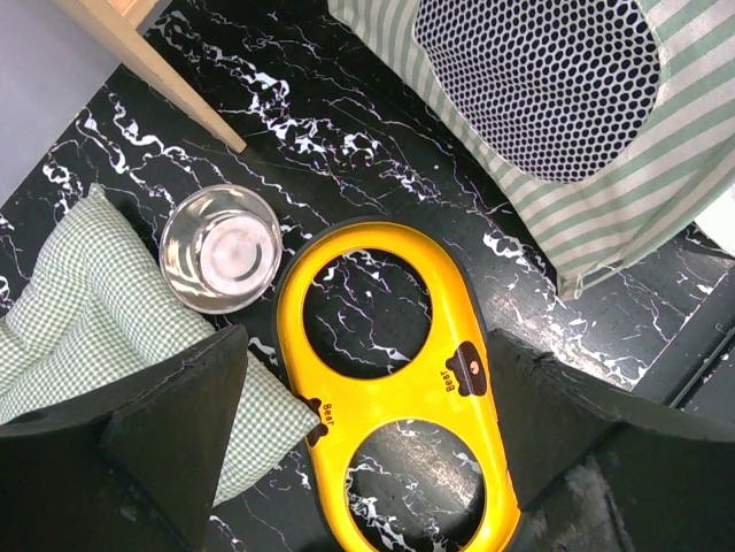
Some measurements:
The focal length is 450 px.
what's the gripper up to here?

It looks to be gripping or about to grip the item between its jaws, possibly to set up a pet feeding area.

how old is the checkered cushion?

Can't tell from a photo.

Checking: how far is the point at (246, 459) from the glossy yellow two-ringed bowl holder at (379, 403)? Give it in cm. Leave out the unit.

13.6

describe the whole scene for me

Two dark gripper jaws reach in from the bottom over a black marble-patterned floor, on either side of a yellow holder with two round openings and bear graphics. A shiny metal bowl and a green-and-white checkered cushion are on the left. A green-and-white striped fabric item with a mesh panel is at the upper right, and a wooden leg comes in at the upper left.

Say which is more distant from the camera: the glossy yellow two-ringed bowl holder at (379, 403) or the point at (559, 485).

glossy yellow two-ringed bowl holder at (379, 403)

